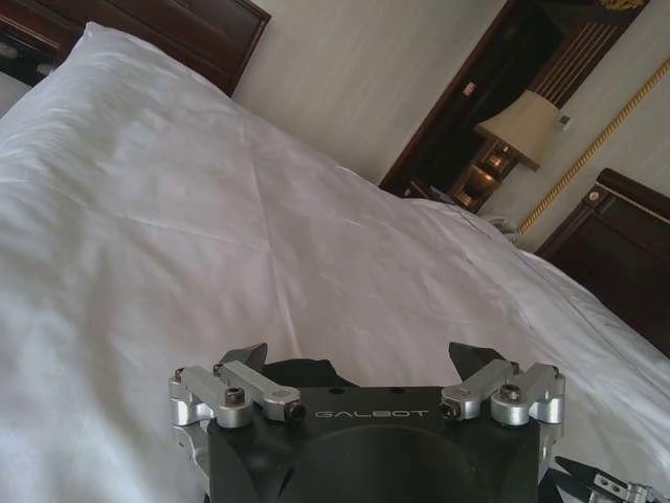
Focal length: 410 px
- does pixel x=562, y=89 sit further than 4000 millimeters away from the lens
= No.
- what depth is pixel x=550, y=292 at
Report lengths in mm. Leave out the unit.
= 1204
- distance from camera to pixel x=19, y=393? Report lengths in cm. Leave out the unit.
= 23.9
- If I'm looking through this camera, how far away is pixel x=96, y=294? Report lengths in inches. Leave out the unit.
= 13.1
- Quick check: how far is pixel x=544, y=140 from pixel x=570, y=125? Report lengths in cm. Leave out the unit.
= 24.4
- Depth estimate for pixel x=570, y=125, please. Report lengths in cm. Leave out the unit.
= 236.6
